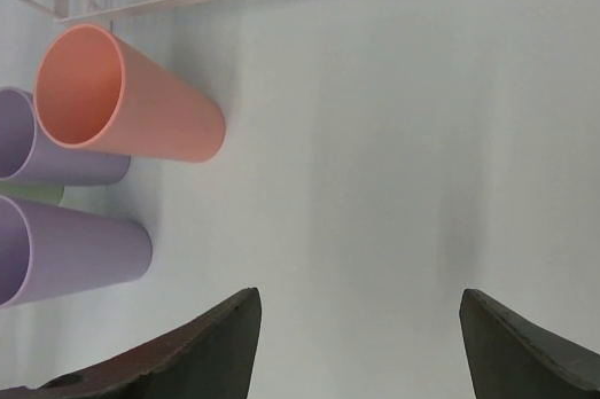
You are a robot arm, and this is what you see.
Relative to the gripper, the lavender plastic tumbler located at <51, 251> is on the left.
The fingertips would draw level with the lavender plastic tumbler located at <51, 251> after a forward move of 12.5 cm.
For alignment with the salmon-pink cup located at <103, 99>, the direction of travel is left.
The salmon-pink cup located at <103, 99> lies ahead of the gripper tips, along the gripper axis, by 23.9 cm.
